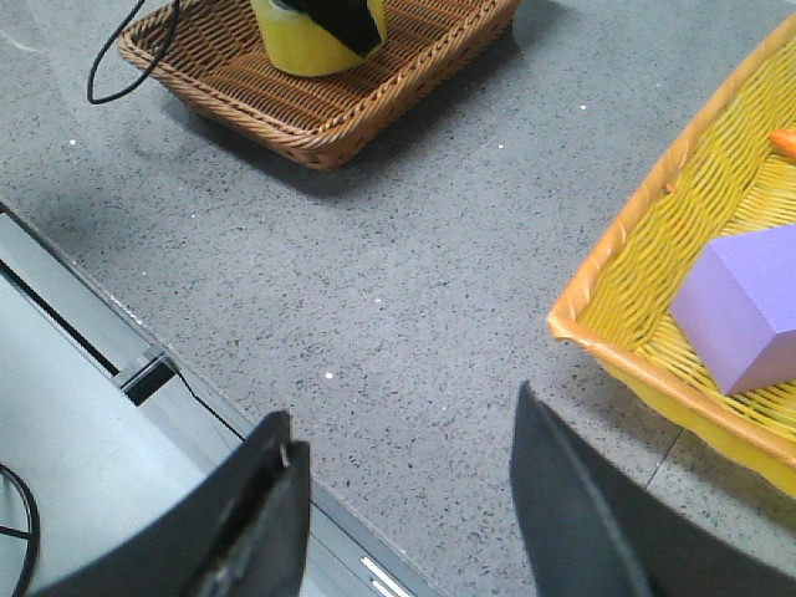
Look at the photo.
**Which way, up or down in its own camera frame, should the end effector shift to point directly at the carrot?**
Up

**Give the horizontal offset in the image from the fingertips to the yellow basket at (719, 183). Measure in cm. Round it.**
Right: 21 cm

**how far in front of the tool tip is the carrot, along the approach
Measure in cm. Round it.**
Around 35 cm

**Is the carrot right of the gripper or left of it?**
Right

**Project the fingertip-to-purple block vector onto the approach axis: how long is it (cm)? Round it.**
Around 18 cm

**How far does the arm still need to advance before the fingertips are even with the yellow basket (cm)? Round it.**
Around 31 cm

